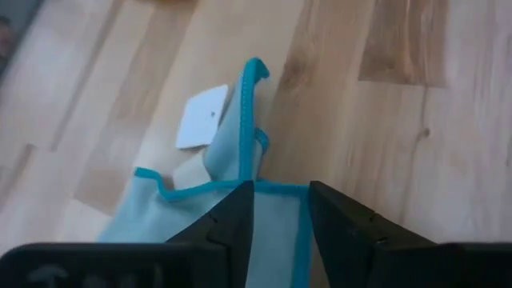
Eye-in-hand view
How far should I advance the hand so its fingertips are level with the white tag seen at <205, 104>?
7.4 cm more.
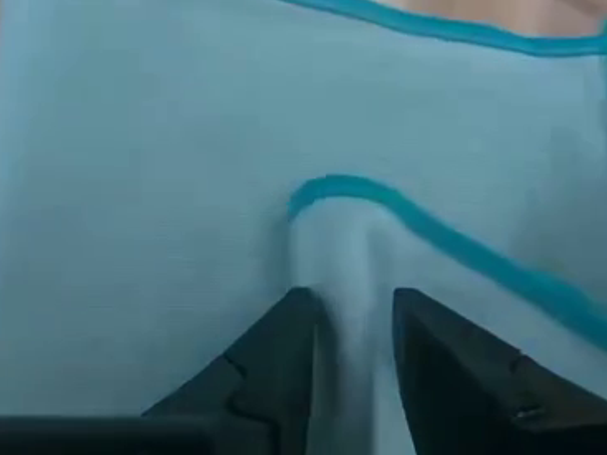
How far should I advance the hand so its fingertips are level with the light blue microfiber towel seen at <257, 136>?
3.4 cm more.
